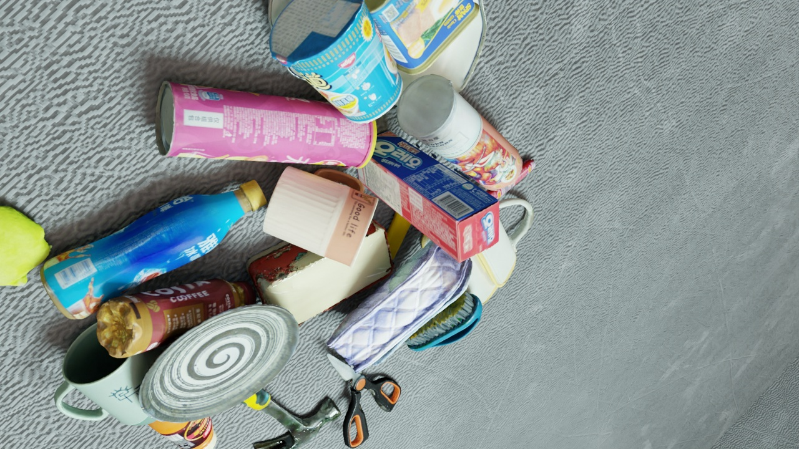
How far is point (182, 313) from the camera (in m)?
0.58
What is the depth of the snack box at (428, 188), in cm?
63.2
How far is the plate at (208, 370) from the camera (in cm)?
62.2
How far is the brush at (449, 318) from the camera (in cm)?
84.7
